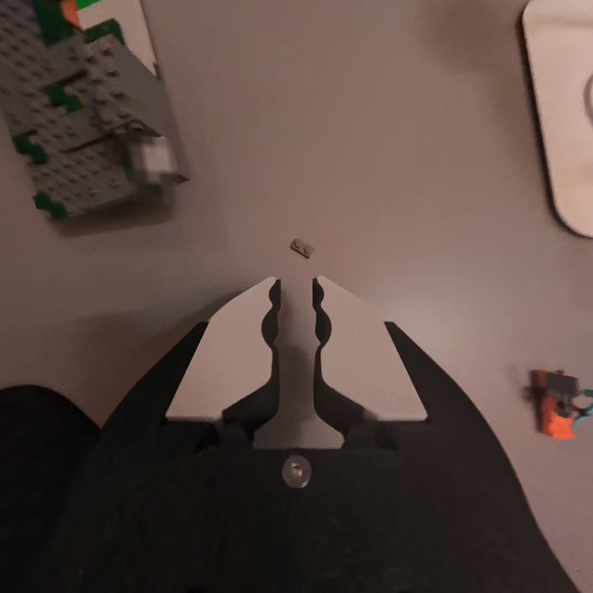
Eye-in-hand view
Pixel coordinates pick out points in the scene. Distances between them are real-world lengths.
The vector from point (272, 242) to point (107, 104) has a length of 0.110 m.
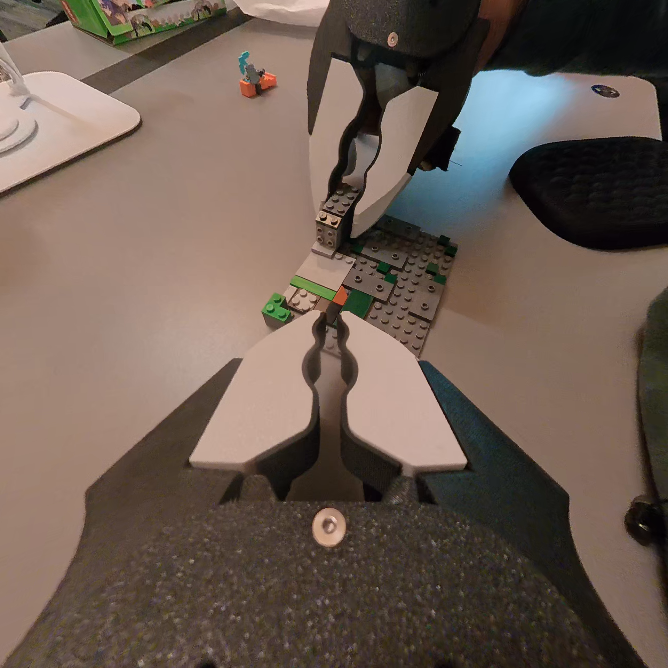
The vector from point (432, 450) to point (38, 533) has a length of 0.177 m.
